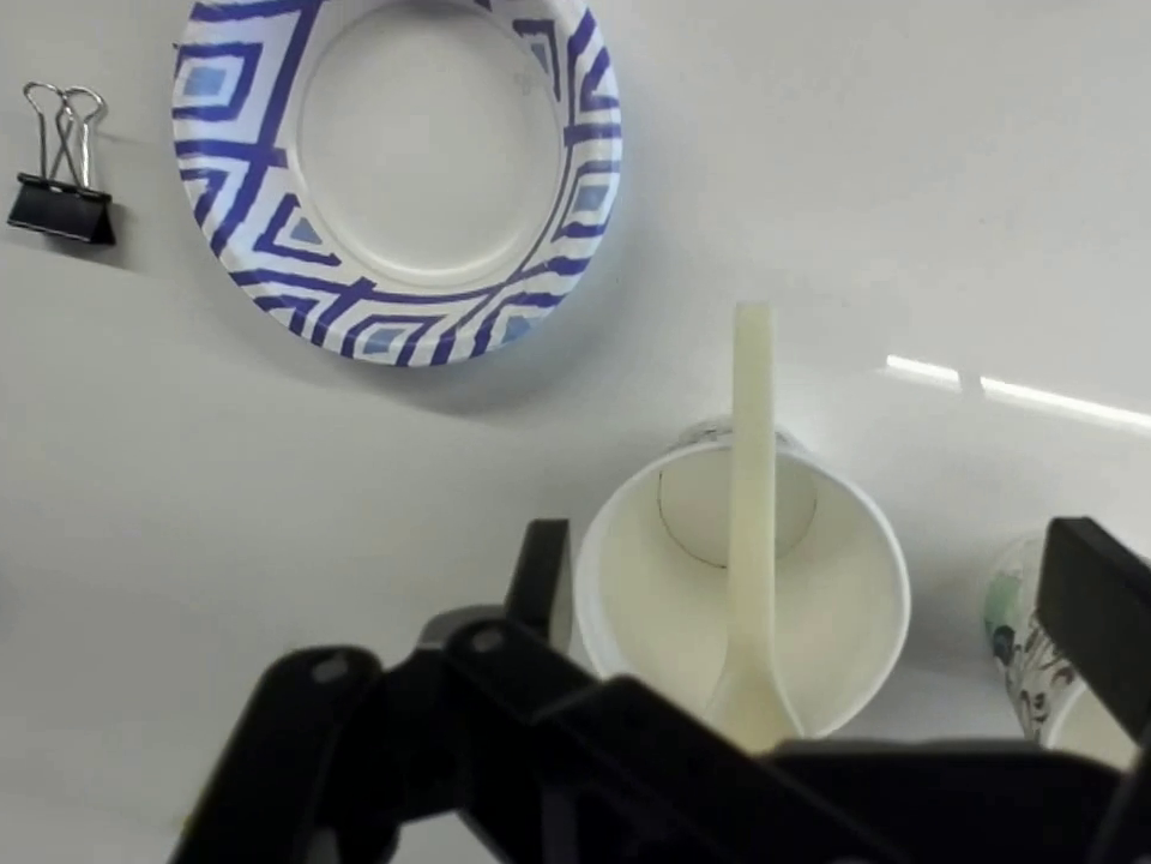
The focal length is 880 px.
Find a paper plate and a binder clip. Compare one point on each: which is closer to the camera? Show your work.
Paper plate: pixel (580, 180), depth: about 28.5 cm
Binder clip: pixel (61, 210), depth: about 32.7 cm
Depths: 28.5 < 32.7
Answer: paper plate
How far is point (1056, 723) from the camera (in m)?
0.23
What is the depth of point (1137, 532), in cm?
32.9
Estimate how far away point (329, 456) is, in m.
0.35
